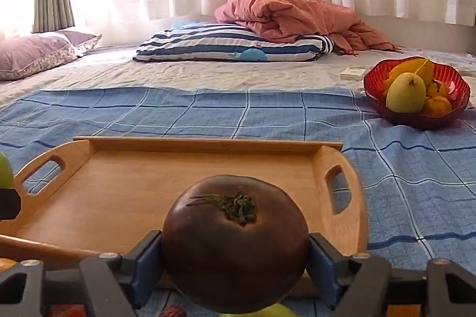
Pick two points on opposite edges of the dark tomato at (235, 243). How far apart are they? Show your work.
Real span ≈ 5.0 cm
Endpoints: (229, 313), (241, 176)
Apparent span = √((241 − 229)² + (313 − 176)²) = 138 px
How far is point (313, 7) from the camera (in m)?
1.301
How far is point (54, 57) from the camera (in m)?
1.393
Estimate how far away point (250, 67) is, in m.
1.103
